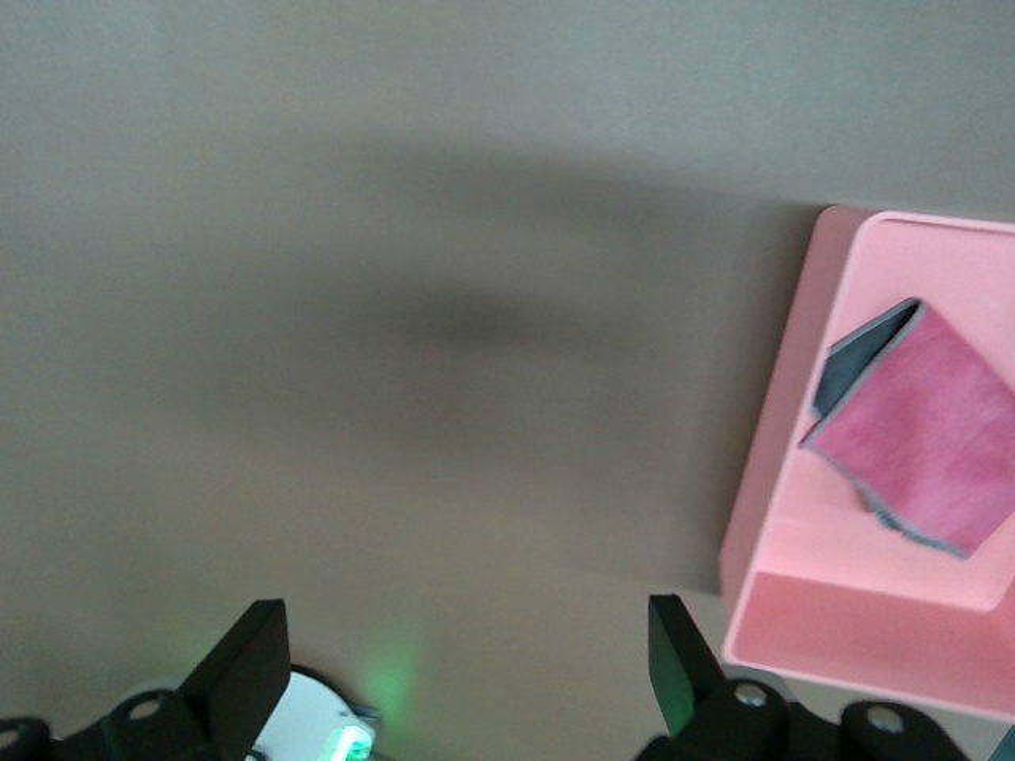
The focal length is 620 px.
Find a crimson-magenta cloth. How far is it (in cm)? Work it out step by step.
Pixel: (914, 411)
Edges: (860, 492), (987, 365)
Apparent span = sqrt((987 - 860)**2 + (492 - 365)**2) = 180 px
Actual span ~ 12.0 cm
Distance from the camera = focal length * actual span / apparent span = 620 * 12.0 / 180 = 41.3 cm
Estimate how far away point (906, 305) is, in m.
0.409
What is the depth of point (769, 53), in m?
0.370
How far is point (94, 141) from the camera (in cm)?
46.2
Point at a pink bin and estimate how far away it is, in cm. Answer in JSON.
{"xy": [836, 601], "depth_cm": 49.5}
